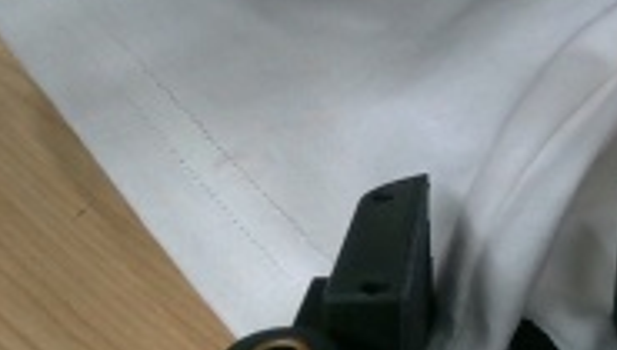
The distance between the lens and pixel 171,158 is 17 cm.
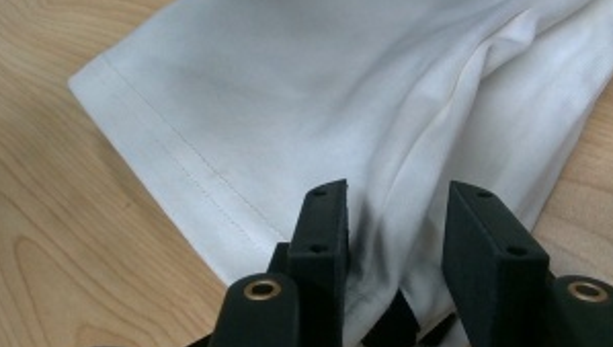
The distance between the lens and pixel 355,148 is 14 cm.
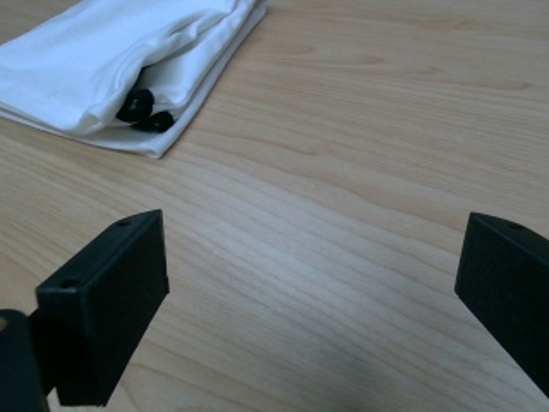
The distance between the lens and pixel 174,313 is 15 cm.
